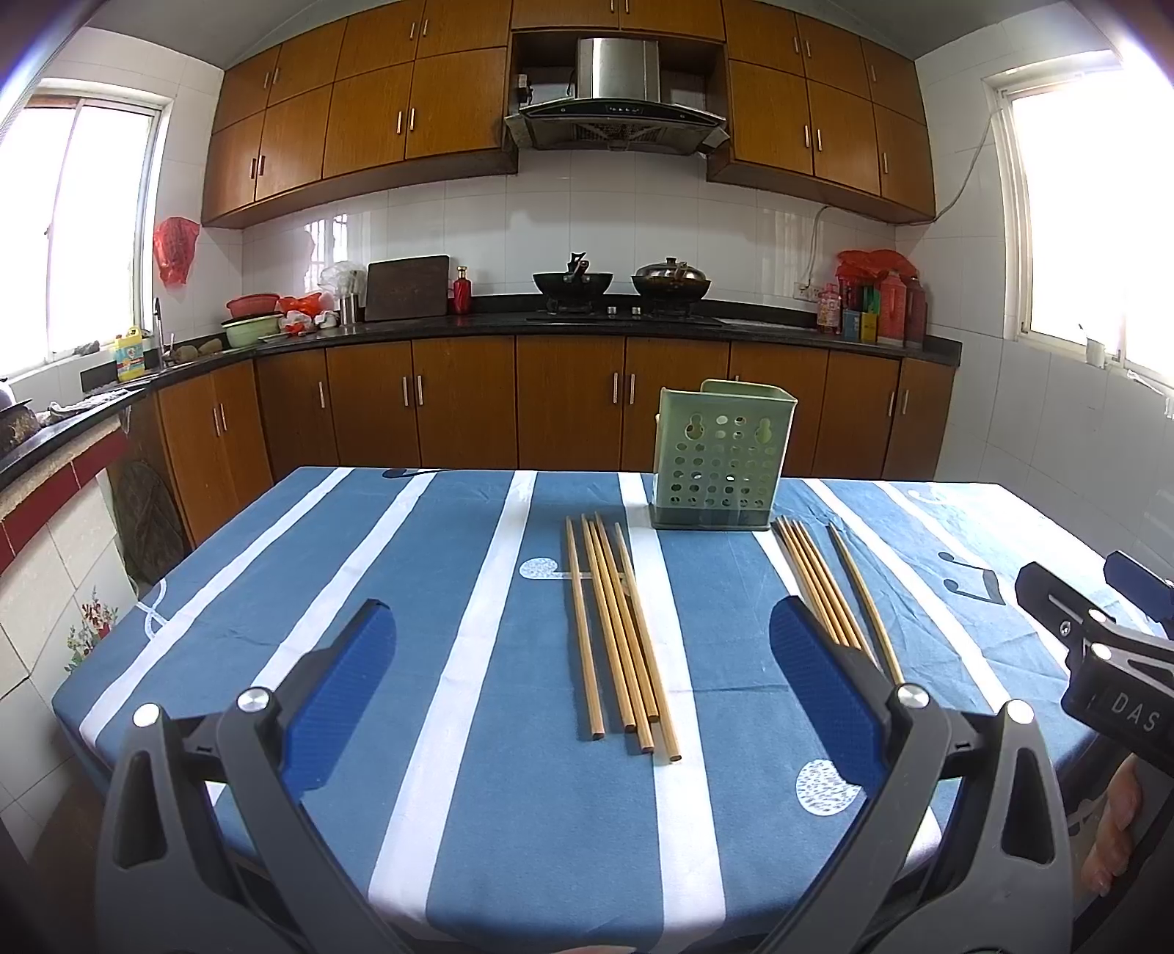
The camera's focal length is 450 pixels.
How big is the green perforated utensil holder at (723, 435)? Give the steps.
Real size ≈ 15.8 cm
Edge pixels: (719, 529), (729, 381)
Size in the image = sqrt((729 - 719)^2 + (529 - 381)^2) = 148 px
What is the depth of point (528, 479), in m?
0.56
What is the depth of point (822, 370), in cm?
154.2
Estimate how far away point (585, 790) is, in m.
0.19
